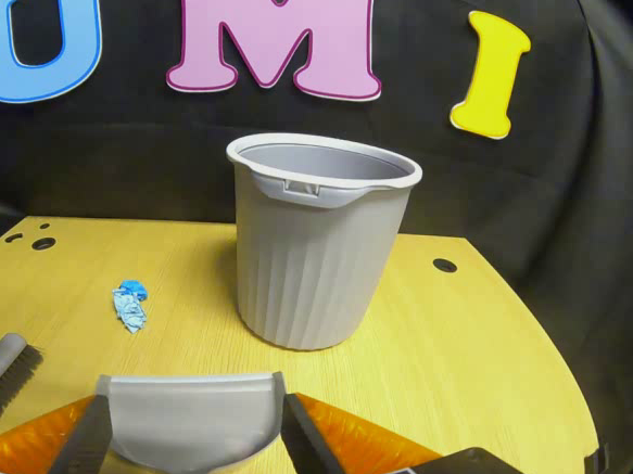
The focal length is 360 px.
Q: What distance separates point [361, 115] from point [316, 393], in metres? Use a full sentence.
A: The actual distance between point [361, 115] and point [316, 393] is close to 0.477 m.
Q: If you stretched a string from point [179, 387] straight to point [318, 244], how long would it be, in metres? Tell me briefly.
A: Straight-line distance, point [179, 387] to point [318, 244]: 0.220 m.
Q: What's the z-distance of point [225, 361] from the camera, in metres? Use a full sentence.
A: Point [225, 361] sits 0.377 m from the camera.
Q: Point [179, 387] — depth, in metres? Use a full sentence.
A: The estimated depth of point [179, 387] from the camera is 0.312 m.
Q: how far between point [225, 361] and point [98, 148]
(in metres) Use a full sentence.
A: Point [225, 361] and point [98, 148] sit about 0.476 m from each other.
